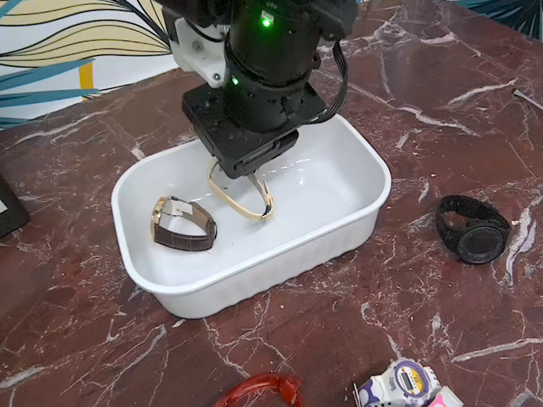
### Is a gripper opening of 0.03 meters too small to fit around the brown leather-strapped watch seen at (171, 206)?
yes

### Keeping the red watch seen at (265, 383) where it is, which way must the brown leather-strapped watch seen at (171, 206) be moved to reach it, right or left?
right

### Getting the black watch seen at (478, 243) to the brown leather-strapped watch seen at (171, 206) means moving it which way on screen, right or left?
left

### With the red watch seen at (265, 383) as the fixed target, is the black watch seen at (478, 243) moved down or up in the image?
down

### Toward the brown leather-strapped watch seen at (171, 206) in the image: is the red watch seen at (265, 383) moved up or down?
up

